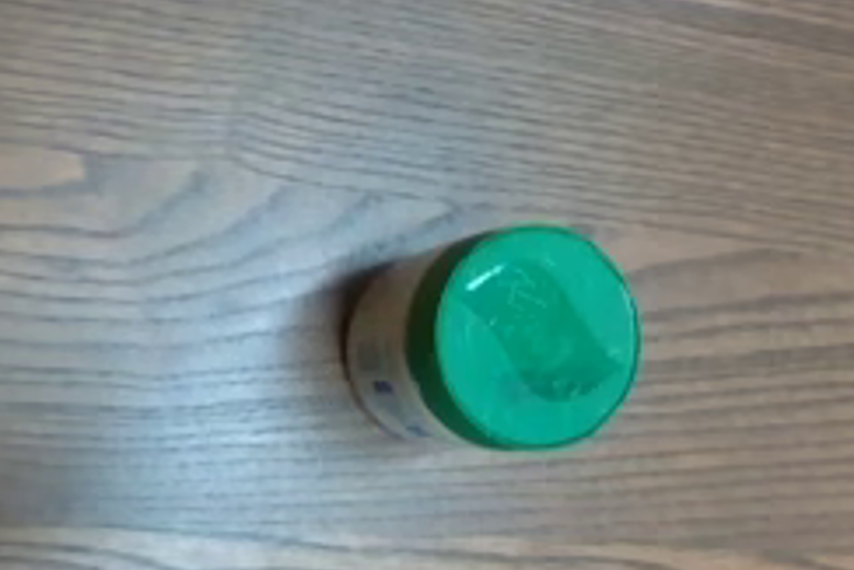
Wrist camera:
> I need the length of the green-lidded jar. Measure in inches.
4 inches
> Does the green-lidded jar have a width larger than 4 inches?
no
> What's the camera depth reading for the green-lidded jar in inches?
13 inches
